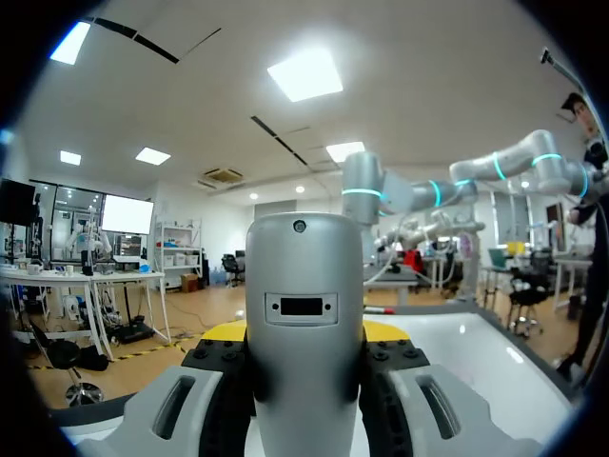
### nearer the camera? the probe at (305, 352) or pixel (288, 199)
probe at (305, 352)

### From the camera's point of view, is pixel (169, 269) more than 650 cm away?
No

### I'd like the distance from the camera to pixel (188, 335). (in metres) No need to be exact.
1.77

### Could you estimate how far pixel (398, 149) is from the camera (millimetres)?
3013

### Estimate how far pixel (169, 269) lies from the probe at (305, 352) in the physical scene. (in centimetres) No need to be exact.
498

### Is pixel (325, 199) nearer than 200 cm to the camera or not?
No

